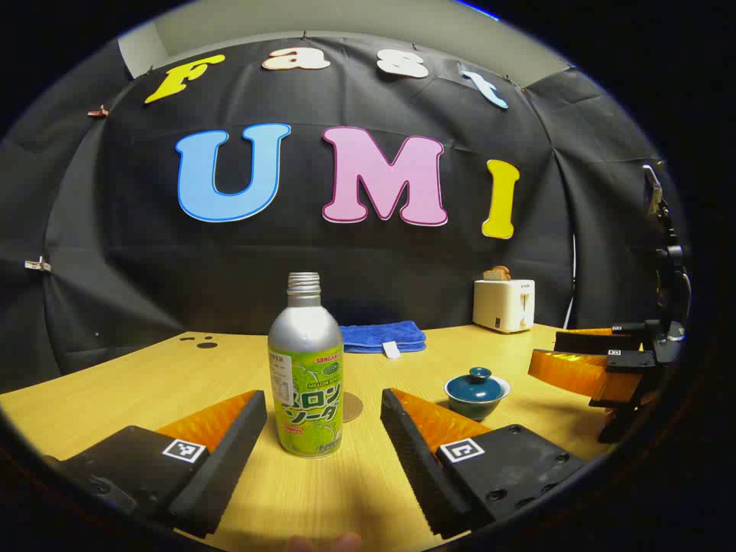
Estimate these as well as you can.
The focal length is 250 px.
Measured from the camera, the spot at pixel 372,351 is 512 mm away.
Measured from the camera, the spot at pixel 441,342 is 579 mm away.
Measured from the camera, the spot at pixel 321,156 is 551 mm away.
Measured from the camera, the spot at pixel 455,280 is 697 mm away.
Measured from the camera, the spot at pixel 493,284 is 658 mm away.
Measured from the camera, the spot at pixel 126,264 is 436 mm away.
